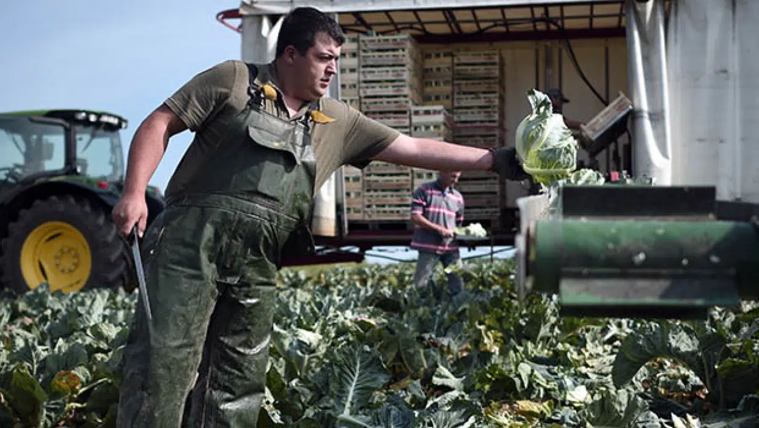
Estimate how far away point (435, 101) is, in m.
11.000
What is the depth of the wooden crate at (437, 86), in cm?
1100.8
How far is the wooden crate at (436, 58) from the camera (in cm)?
1109.4
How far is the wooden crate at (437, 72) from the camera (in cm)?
1103.9
